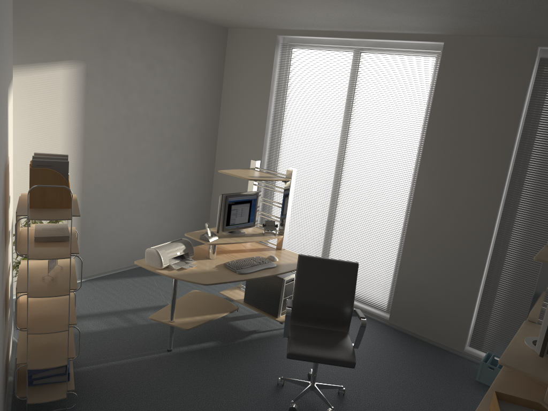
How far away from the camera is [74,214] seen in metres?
2.98

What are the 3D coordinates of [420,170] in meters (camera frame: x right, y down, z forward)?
(1.46, -0.34, 4.73)

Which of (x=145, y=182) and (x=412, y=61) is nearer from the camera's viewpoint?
(x=412, y=61)

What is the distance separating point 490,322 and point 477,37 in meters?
2.66

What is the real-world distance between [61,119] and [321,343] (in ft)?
10.7

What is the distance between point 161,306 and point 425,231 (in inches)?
110

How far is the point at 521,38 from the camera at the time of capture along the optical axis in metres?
4.07

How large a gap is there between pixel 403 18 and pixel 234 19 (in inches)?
81.0

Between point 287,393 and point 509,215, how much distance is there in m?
2.55

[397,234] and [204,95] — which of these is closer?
[397,234]

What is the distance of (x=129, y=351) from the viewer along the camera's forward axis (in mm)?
4018

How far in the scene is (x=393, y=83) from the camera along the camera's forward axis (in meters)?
5.00

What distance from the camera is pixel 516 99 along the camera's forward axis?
4146mm

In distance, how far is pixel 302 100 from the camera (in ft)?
18.3

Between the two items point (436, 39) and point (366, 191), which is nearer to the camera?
point (436, 39)

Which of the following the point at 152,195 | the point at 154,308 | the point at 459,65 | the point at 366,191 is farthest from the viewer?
the point at 152,195

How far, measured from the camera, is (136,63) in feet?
16.8

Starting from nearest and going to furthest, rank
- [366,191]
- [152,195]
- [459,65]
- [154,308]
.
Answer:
[459,65] < [154,308] < [366,191] < [152,195]

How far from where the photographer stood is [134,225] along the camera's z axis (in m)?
5.63

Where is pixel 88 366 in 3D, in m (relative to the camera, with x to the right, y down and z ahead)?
(-1.47, 1.27, 3.75)

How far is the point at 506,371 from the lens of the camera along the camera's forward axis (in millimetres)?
3045

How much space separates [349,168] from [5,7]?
3574mm

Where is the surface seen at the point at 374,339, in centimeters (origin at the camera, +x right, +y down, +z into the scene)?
(101, 135, 477)
